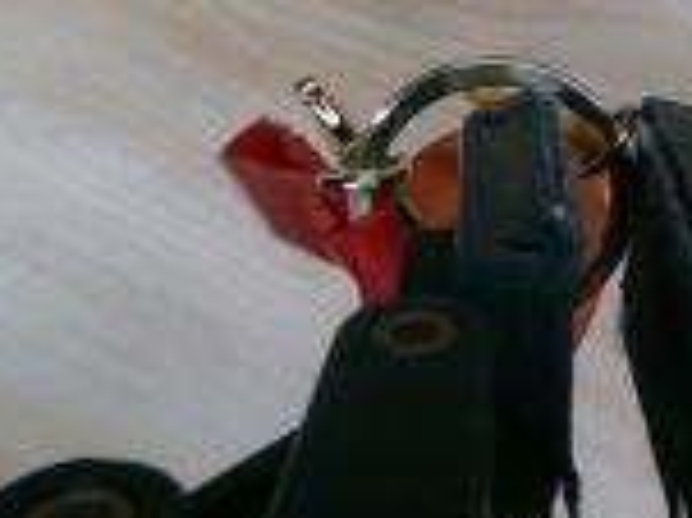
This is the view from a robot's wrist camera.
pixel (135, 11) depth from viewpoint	34.9 centimeters.
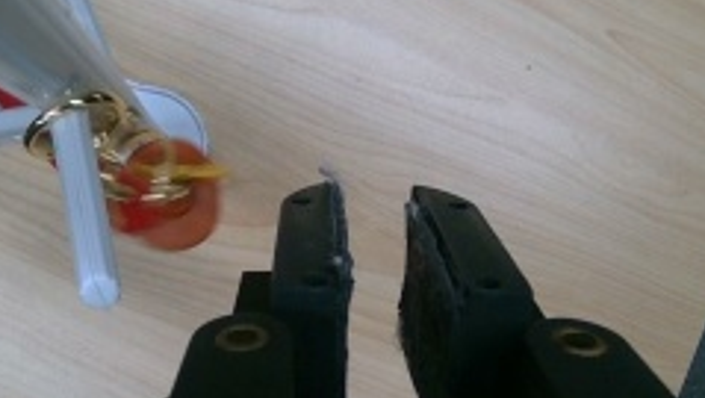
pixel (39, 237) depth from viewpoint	31.2 centimeters.
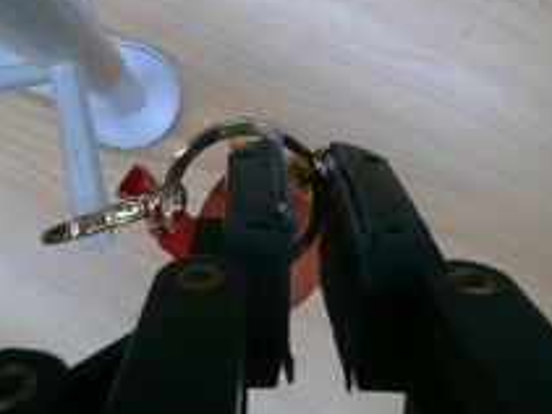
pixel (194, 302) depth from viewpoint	7.1 centimeters.
